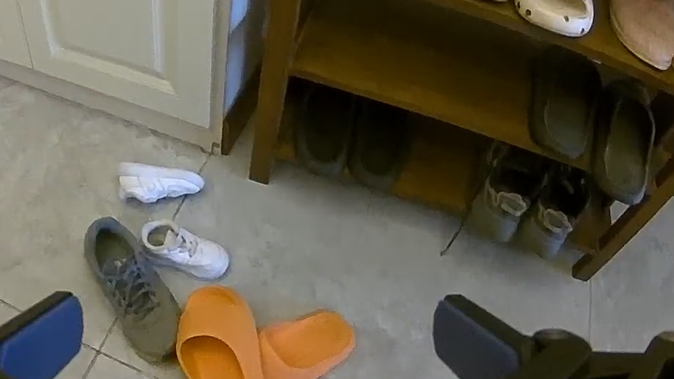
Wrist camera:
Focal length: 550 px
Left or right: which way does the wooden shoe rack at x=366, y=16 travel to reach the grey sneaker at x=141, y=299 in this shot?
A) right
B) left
B
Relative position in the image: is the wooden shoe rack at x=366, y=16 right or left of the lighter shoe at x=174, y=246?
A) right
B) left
A
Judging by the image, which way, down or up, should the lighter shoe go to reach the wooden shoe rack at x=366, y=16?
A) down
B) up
B
